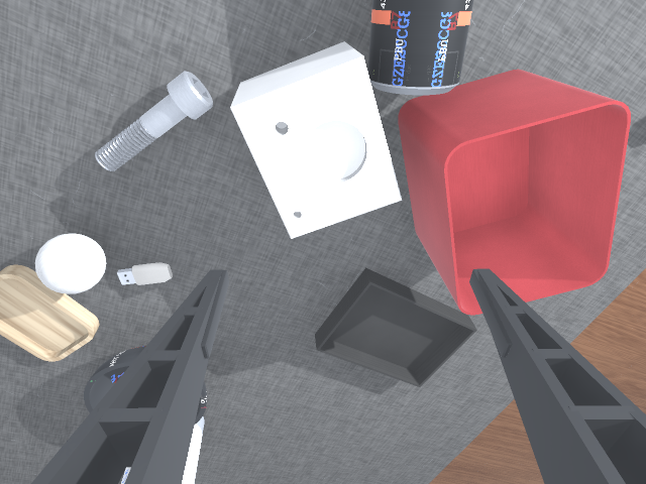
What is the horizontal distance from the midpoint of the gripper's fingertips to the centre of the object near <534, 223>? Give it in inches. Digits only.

4.6

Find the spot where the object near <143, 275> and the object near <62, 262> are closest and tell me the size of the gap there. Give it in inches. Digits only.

0.5

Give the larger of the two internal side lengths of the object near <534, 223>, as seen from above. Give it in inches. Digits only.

4.4

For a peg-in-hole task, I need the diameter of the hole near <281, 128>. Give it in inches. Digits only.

0.3

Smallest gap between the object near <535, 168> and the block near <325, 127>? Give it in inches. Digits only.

0.7

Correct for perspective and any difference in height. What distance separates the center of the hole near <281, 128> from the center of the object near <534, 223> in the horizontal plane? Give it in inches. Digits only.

5.6

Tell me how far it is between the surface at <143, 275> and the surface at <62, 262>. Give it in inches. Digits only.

2.3

